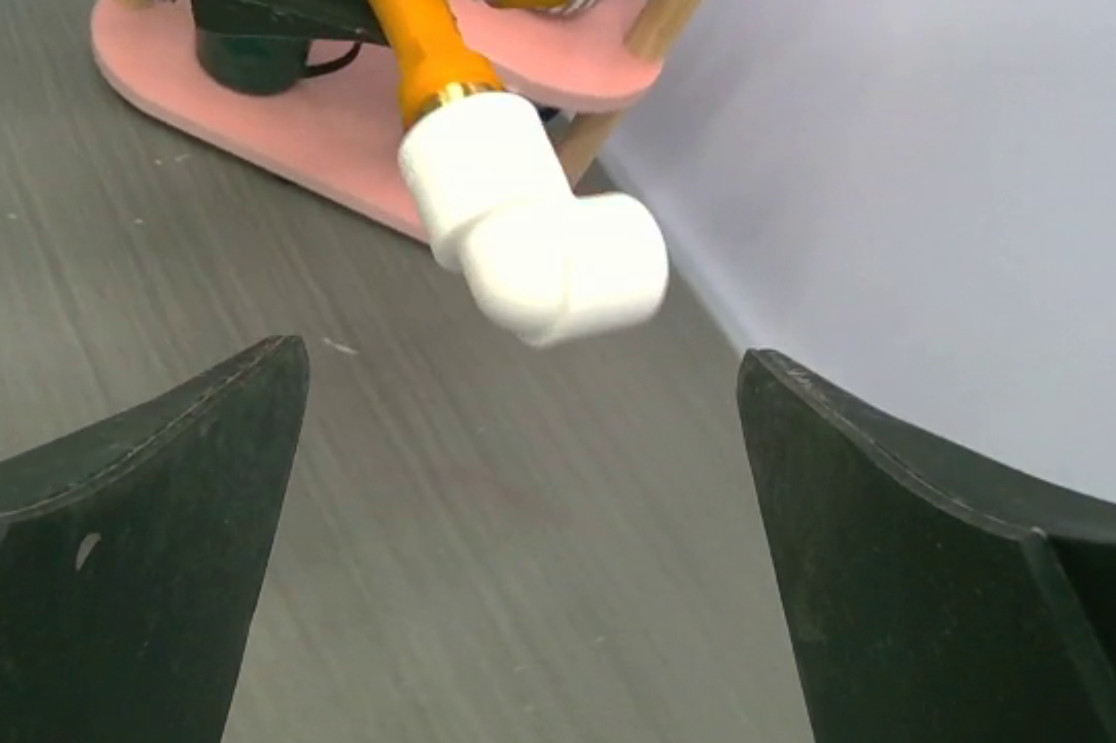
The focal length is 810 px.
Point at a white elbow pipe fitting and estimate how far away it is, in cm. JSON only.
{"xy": [559, 266], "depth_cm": 17.9}
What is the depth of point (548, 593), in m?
0.51
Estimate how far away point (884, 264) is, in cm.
62.5
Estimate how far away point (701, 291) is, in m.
0.73
